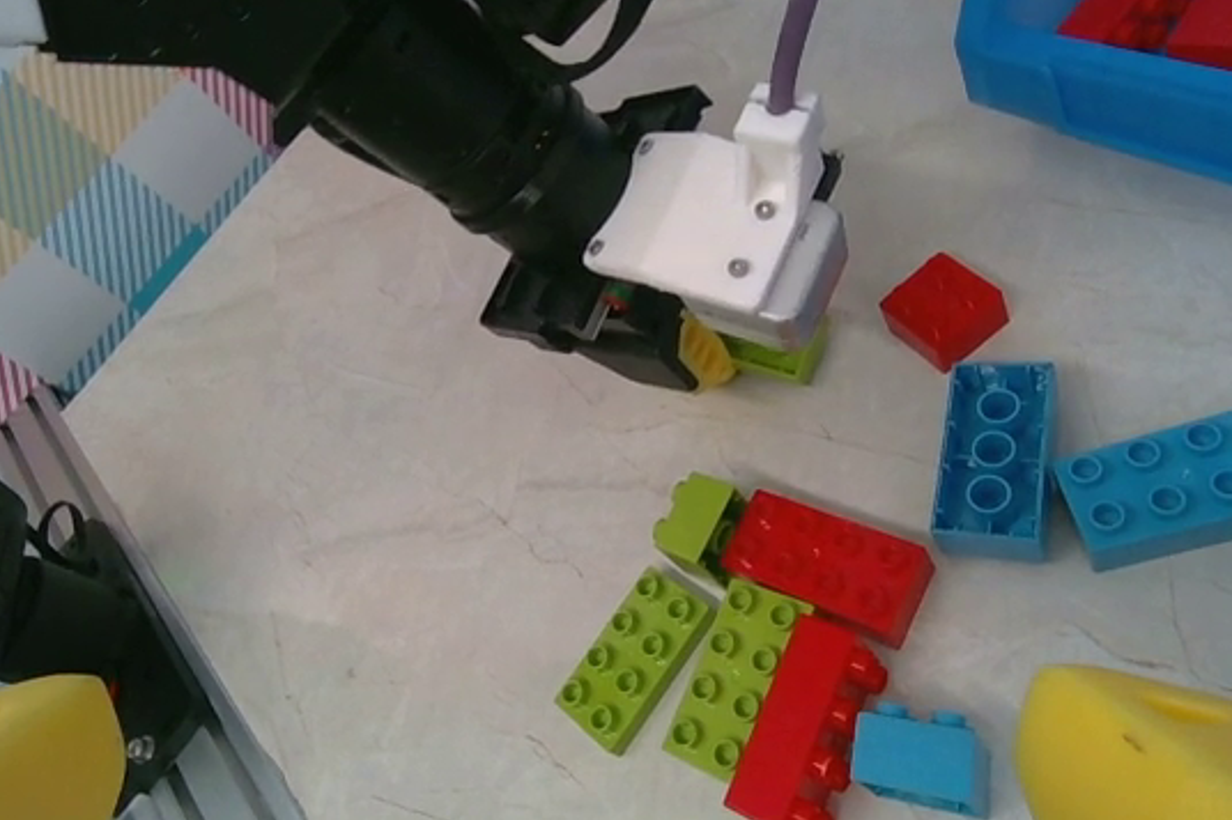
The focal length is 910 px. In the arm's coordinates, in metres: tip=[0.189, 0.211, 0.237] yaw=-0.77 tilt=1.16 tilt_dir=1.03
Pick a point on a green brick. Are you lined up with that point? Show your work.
Green brick: at (649, 637)
Where the gripper would land if lowered vertically: below the picture
Gap right in the picture: about -0.078 m
Gap up in the picture: about 0.095 m
Picture right, in the arm's axes = (cos(yaw), sin(yaw)) = (cos(-0.77), sin(-0.77)) = (0.718, -0.696)
Picture up, in the arm's axes = (-sin(yaw), cos(yaw)) = (0.696, 0.718)
Move = gap right * picture right + gap up * picture up = -0.078 * (0.718, -0.696) + 0.095 * (0.696, 0.718) = (0.010, 0.122) m
Goal = tip + move = (0.189, 0.211) + (0.010, 0.122) = (0.199, 0.333) m
Distance to move = sqrt(0.010^2 + 0.122^2) = 0.122 m
Lined up (within 0.02 m)? 0.122 >= 0.02, so no
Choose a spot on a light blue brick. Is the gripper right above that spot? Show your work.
Light blue brick: at (1200, 483)
Where the gripper would land if lowered vertically: below the picture
Gap right in the picture: about 0.103 m
Gap up in the picture: about 0.104 m
Picture right, in the arm's axes = (cos(yaw), sin(yaw)) = (cos(-0.77), sin(-0.77)) = (0.718, -0.696)
Picture up, in the arm's axes = (-sin(yaw), cos(yaw)) = (0.696, 0.718)
Move = gap right * picture right + gap up * picture up = 0.103 * (0.718, -0.696) + 0.104 * (0.696, 0.718) = (0.146, 0.003) m
Goal = tip + move = (0.189, 0.211) + (0.146, 0.003) = (0.335, 0.214) m
Distance to move = sqrt(0.146^2 + 0.003^2) = 0.146 m
Lined up (within 0.02 m)? 0.146 >= 0.02, so no
